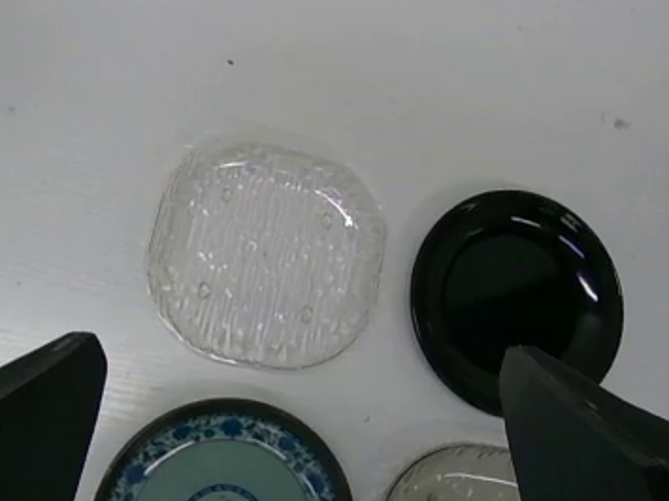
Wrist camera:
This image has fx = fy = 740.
Farther one, point (587, 483) or point (147, 121)?
Between point (587, 483) and point (147, 121), the more distant from the lens is point (147, 121).
So how far away from us is point (598, 413) in this picture?
The photo places point (598, 413) at a depth of 0.101 m.
dist point (598, 413) to point (654, 321)?
A string stretched from point (598, 413) to point (654, 321) would measure 0.457 m.
